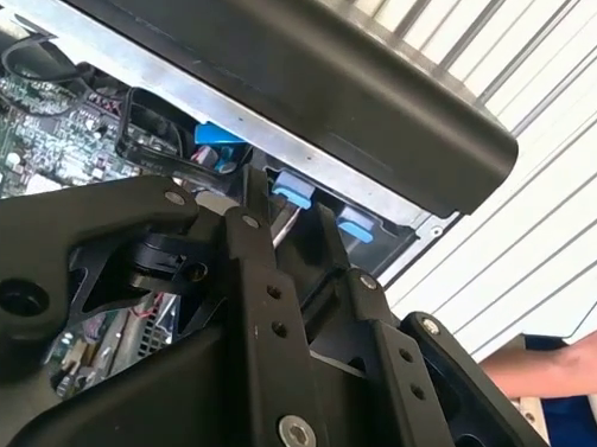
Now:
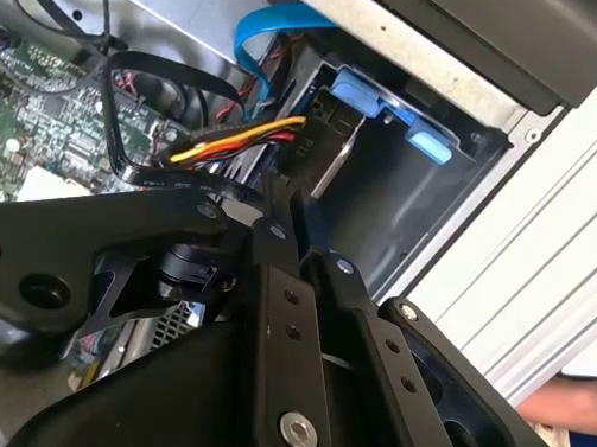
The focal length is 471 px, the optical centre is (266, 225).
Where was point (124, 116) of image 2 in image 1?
[112, 133]
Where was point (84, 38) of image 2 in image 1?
[72, 68]
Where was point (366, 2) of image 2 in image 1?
[295, 141]
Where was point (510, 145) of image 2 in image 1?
[418, 237]
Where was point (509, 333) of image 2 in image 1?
[464, 310]
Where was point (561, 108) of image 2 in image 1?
[457, 213]
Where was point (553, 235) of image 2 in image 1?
[507, 231]
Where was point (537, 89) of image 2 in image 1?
[436, 201]
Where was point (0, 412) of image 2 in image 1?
on the gripper
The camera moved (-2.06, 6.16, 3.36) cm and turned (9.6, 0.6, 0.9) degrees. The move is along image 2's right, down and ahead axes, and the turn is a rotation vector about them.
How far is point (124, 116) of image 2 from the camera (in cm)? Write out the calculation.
In image 1: (112, 133)
Lens distortion: small
Corrected for the turn = (112, 133) rotated by (-9.6, -0.6, -0.9) degrees = (109, 215)
Disparity in y = 215 - 116 = 99 px
Pixels from centre = 215 - 225 = -10 px
Depth = (focal length * move down - pixels from centre * move ahead) / disparity = (471 * 6.16 - (-10) * 3.36) / 99 = (2901.36 - (-33.6)) / 99 = 2934.96 / 99 = 29.6 cm
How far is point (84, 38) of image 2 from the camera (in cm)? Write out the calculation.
In image 1: (72, 68)
Lens distortion: small
Corrected for the turn = (72, 68) rotated by (-9.6, -0.6, -0.9) degrees = (72, 154)
Disparity in y = 154 - 38 = 116 px
Pixels from centre = 154 - 225 = -71 px
Depth = (focal length * move down - pixels from centre * move ahead) / disparity = (471 * 6.16 - (-71) * 3.36) / 116 = (2901.36 - (-238.56)) / 116 = 3139.92 / 116 = 27.1 cm
